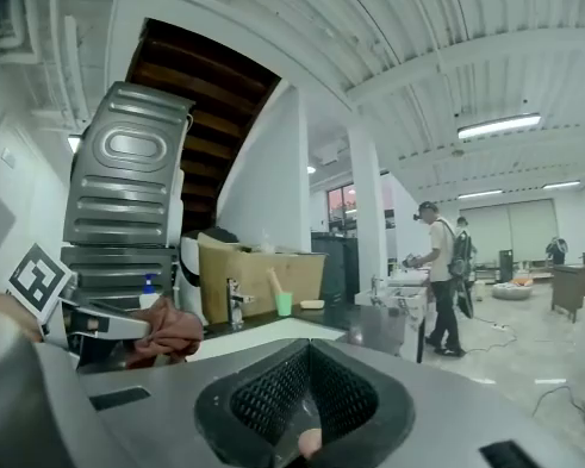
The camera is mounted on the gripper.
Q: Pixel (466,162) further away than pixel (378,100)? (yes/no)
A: Yes.
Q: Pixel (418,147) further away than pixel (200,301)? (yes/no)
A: Yes.
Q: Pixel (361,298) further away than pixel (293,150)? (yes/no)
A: No.
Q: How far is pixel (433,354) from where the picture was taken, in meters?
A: 1.31 meters.
